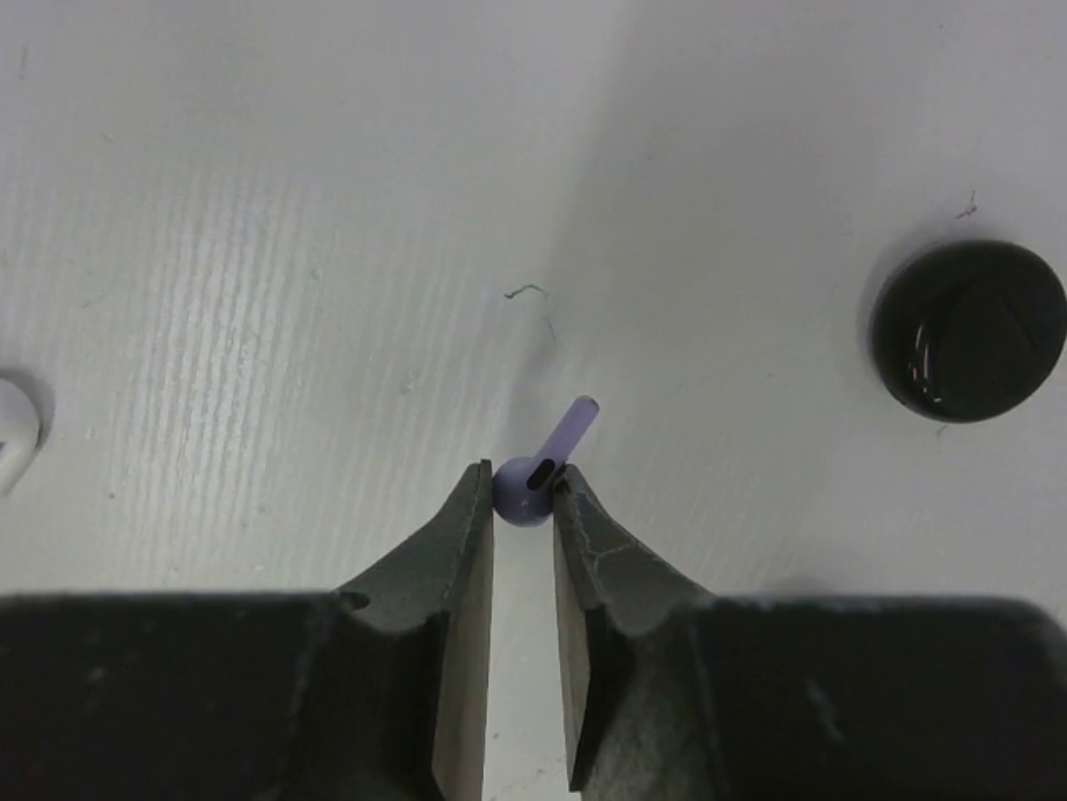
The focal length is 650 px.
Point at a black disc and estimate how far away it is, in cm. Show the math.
Position in the image: (969, 329)
Endpoints: (969, 242), (969, 421)
Size in pixels = 421 - 242 = 179 px
Actual size: about 4.7 cm
Distance = focal length * actual size / size in pixels = 650 * 4.7 / 179 = 17.1 cm
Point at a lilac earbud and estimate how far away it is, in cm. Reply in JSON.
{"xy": [524, 479], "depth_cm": 14.2}
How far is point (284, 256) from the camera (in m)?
0.16
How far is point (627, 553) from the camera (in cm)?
9.2
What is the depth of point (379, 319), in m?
0.17
